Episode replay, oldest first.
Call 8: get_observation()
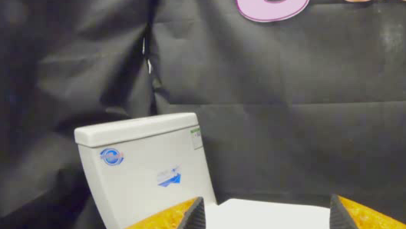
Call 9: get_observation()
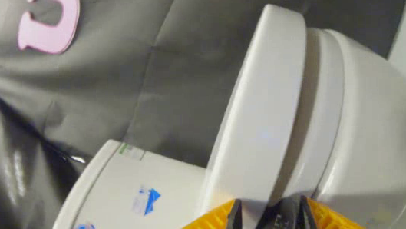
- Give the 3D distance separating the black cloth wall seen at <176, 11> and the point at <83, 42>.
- They're about 13.6 inches apart.
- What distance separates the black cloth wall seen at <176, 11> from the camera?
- Close to 25.7 inches.
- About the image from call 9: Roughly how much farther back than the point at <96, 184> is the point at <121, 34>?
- 8.8 inches behind.
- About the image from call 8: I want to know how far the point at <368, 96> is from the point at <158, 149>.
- Somewhere around 25.1 inches.
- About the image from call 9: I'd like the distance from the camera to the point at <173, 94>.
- Depth: 30.0 inches.
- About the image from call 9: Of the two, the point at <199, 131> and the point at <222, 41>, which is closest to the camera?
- The point at <222, 41>, by the look of it.
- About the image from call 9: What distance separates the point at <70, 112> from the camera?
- Depth: 34.0 inches.
